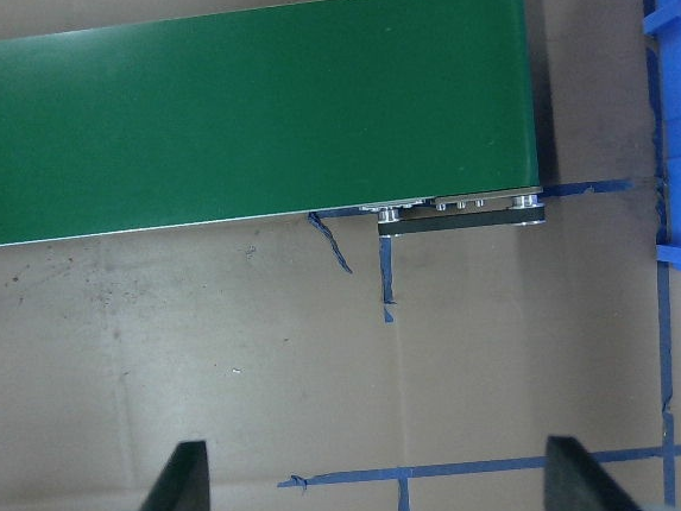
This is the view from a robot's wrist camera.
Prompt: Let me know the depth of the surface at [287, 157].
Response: 40.6cm

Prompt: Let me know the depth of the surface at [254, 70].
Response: 40.2cm

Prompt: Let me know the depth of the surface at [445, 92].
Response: 40.2cm

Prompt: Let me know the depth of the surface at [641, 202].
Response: 47.7cm

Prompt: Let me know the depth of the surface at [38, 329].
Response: 49.1cm

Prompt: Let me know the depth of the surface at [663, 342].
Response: 48.8cm

